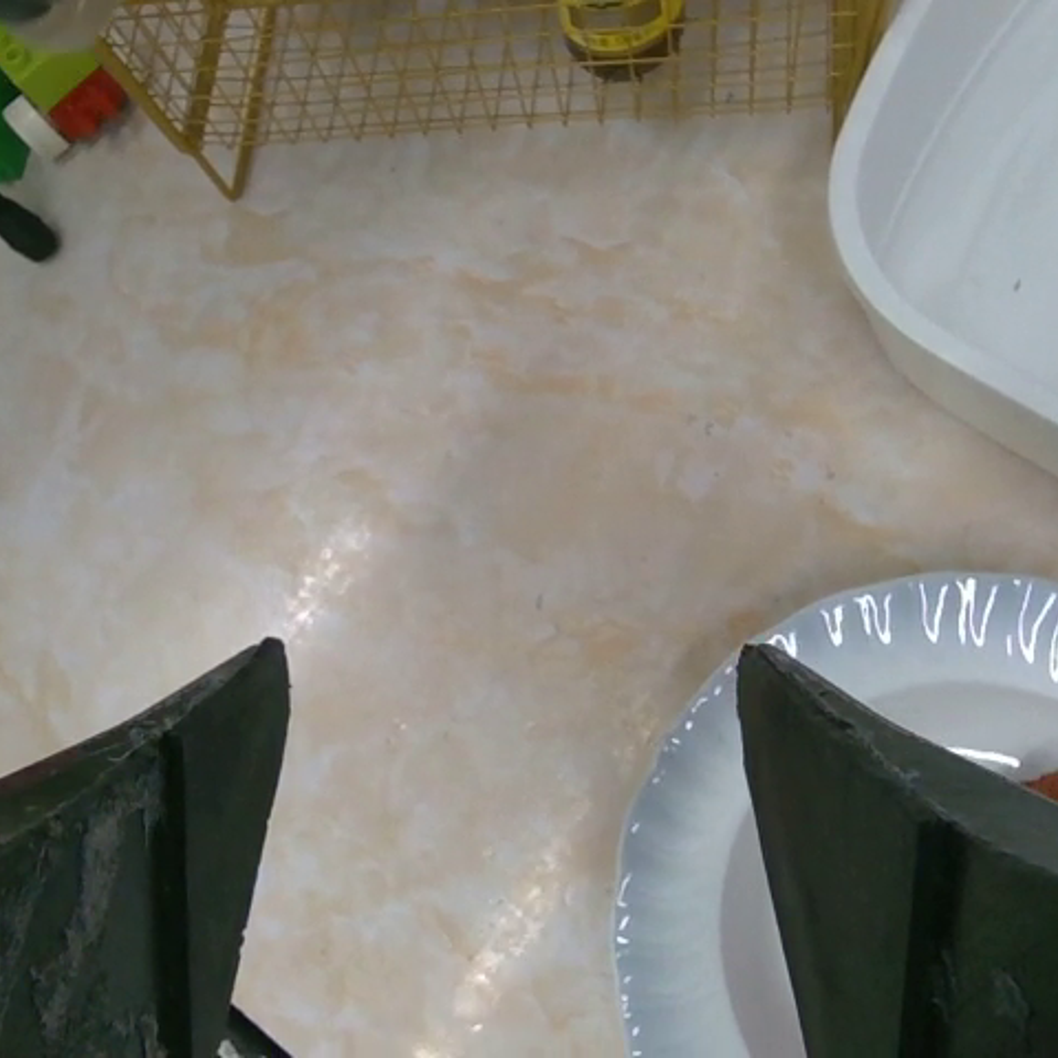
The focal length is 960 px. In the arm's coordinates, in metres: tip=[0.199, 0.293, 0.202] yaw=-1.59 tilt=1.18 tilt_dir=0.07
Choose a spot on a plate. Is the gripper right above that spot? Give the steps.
Plate: pixel (1052, 682)
Going straight down, the gripper lands at: (628, 758)
Gap right in the image ~ 0.128 m
Gap up in the image ~ 0.017 m
Image right, in the arm's axes = (cos(yaw), sin(yaw)) = (cos(-1.59), sin(-1.59)) = (-0.019, -1.000)
Image up, in the arm's axes = (-sin(yaw), cos(yaw)) = (1.000, -0.019)
Move = gap right * image right + gap up * image up = 0.128 * (-0.019, -1.000) + 0.017 * (1.000, -0.019) = (0.015, -0.128) m
Goal = tip + move = (0.199, 0.293) + (0.015, -0.128) = (0.214, 0.165) m
Distance to move = sqrt(0.015**2 + (-0.128)**2) = 0.129 m
Lined up (within 0.02 m)? 0.129 >= 0.02, so no
